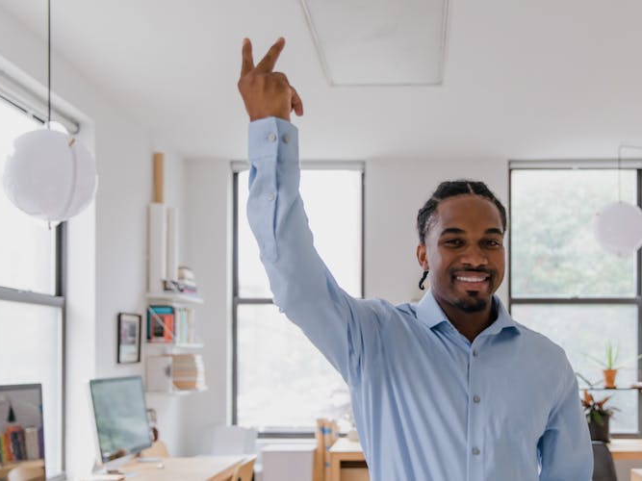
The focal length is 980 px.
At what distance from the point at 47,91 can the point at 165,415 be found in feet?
9.44

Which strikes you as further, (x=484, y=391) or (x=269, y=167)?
(x=484, y=391)

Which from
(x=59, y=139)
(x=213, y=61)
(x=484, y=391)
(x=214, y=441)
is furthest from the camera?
(x=214, y=441)

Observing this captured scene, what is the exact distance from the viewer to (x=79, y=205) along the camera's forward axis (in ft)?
11.3

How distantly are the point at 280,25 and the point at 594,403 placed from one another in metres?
3.66

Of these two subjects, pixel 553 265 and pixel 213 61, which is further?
pixel 553 265

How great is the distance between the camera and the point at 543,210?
7581 millimetres

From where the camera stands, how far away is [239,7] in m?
4.02

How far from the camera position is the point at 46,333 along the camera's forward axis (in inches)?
197

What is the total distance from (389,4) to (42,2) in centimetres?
140

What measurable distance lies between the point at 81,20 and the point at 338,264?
380 cm

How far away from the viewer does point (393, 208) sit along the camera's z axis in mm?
7431

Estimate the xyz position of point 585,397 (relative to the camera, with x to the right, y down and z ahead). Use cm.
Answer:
(180, 107, 660)

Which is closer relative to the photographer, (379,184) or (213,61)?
(213,61)

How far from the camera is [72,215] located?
11.3 feet

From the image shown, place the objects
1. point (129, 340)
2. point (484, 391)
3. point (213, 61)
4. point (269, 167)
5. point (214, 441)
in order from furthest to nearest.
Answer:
point (214, 441), point (129, 340), point (213, 61), point (484, 391), point (269, 167)

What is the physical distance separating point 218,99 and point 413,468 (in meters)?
4.40

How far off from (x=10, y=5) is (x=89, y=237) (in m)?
1.57

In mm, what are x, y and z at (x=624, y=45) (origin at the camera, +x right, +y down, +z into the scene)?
(1413, -909, 4530)

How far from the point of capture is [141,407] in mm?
5239

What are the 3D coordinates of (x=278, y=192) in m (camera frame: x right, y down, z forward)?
(-0.05, -0.06, 1.21)

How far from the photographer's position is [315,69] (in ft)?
16.2

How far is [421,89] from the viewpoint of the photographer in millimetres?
5333
